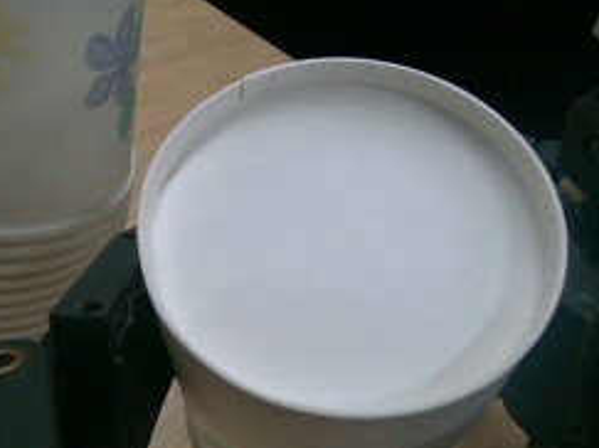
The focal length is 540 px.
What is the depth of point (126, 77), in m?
0.124
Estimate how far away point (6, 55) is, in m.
0.100
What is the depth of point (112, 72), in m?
0.117
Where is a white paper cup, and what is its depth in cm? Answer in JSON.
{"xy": [356, 237], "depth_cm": 7.5}
